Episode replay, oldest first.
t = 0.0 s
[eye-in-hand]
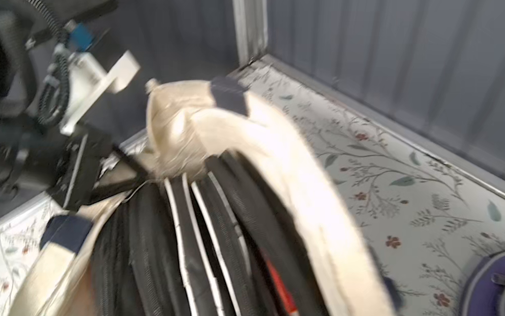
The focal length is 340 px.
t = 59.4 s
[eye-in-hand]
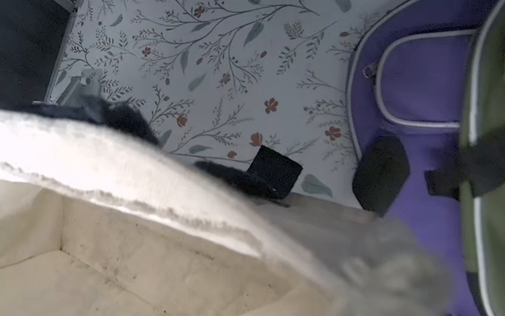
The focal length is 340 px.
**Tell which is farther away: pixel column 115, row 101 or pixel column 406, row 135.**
Pixel column 115, row 101.

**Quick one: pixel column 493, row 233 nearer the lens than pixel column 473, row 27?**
Yes.

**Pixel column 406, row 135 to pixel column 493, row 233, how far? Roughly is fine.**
Roughly 9 cm.

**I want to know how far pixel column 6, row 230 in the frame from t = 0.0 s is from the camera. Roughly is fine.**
Roughly 51 cm.

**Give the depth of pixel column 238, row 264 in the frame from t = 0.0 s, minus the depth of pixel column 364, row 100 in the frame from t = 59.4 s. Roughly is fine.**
-7 cm.

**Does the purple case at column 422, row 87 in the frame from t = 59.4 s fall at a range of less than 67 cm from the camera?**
Yes.

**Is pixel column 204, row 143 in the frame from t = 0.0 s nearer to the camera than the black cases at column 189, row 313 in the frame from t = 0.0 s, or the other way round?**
The black cases at column 189, row 313 in the frame from t = 0.0 s.

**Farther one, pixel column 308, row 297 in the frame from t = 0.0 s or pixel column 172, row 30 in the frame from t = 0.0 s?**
Pixel column 172, row 30 in the frame from t = 0.0 s.

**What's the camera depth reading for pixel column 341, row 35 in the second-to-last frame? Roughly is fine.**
Roughly 63 cm.

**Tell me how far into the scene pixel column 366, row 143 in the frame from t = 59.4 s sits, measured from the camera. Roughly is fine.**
Roughly 35 cm.

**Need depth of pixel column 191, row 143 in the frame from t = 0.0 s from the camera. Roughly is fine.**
Roughly 35 cm.

